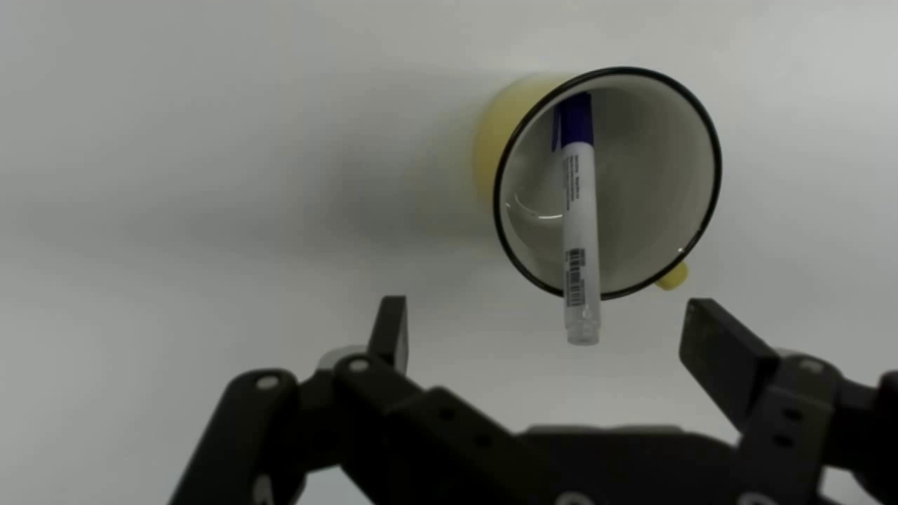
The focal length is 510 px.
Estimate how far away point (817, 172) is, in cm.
31.5
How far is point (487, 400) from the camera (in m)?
0.349
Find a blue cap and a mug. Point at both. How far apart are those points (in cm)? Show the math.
Blue cap: at (575, 109), depth ≈ 24.8 cm
Mug: at (659, 170), depth ≈ 24.4 cm
Offset across the image ≈ 4.9 cm
Depth offset = 24.8 - 24.4 = 0.4 cm
Straight-line distance = sqrt(offset across the image^2 + depth offset^2) = sqrt(4.9^2 + 0.4^2) = 4.9 cm
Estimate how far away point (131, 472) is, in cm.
33.4
